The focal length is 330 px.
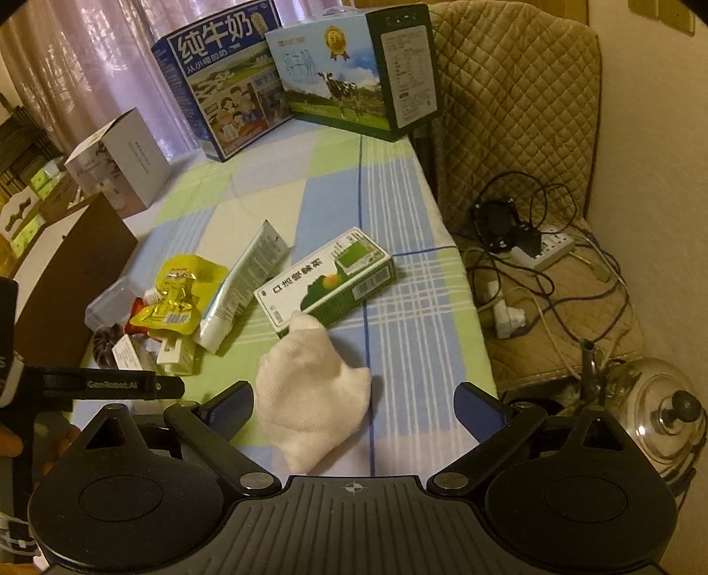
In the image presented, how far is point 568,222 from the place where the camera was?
0.660m

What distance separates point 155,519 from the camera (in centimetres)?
4.0

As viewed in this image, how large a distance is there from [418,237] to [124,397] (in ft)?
0.967

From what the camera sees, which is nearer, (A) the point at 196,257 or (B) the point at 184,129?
(A) the point at 196,257

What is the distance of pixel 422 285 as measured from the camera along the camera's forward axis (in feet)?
0.943

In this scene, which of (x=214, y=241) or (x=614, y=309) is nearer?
(x=214, y=241)

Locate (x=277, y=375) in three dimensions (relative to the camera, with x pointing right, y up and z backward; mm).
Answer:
(-48, -43, -201)

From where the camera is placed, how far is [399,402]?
0.230m

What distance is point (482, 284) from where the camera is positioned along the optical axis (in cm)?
62.0

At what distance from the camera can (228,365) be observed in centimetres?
28.4

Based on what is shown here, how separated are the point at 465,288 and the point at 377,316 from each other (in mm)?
81

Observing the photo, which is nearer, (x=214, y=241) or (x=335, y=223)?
(x=335, y=223)

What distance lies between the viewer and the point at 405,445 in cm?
20.9

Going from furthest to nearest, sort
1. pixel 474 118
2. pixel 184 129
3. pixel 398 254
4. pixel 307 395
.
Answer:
1. pixel 184 129
2. pixel 474 118
3. pixel 398 254
4. pixel 307 395

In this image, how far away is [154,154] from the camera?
20.73 inches

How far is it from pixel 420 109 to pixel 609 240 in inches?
21.37

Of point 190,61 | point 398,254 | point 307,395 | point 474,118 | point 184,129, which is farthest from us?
point 184,129

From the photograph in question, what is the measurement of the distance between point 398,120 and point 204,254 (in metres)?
0.327

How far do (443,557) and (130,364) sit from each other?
319mm

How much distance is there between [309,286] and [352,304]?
1.54 inches

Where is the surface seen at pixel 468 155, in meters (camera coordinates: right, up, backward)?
(0.233, 0.306, -0.592)

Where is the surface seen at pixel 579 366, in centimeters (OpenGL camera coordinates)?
(41.3, -11.0, -49.5)

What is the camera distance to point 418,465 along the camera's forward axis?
199mm
